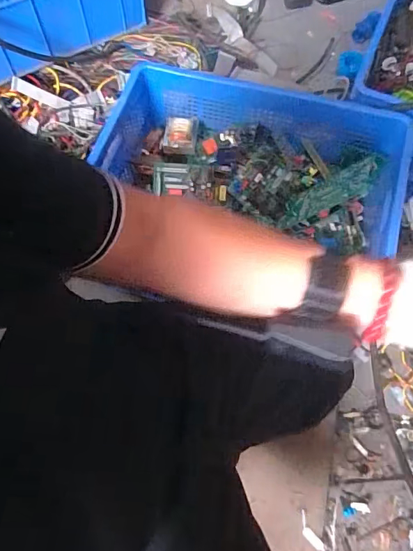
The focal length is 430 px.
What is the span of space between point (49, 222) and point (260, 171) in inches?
24.97

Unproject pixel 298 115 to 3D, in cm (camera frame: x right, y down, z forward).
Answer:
(20.9, -36.2, 96.3)

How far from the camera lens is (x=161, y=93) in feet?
3.284

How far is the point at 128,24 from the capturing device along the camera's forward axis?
3.967 feet

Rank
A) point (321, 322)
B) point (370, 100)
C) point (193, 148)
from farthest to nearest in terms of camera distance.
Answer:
point (193, 148), point (370, 100), point (321, 322)

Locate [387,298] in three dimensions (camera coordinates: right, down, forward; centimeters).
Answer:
(14.7, 1.9, 35.1)

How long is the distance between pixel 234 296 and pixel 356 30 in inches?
50.81

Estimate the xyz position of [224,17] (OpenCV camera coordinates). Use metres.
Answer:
(0.059, -0.817, 1.339)

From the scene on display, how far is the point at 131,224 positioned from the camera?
371 mm

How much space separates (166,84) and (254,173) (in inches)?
11.43

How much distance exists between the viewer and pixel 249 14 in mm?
1361

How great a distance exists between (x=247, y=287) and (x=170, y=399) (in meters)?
0.194

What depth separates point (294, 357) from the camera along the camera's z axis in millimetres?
367

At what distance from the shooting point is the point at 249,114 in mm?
996

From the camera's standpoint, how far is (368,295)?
36.1 cm

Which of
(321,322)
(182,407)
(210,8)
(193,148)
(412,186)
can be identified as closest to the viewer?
(321,322)

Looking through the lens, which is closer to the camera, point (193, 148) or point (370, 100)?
point (370, 100)

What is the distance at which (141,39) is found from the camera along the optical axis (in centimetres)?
125.4

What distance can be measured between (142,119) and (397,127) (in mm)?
583

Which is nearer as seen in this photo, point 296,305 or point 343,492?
point 296,305

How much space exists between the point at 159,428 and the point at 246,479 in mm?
608

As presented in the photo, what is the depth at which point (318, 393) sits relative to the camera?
629 millimetres

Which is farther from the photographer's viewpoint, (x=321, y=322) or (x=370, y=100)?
(x=370, y=100)
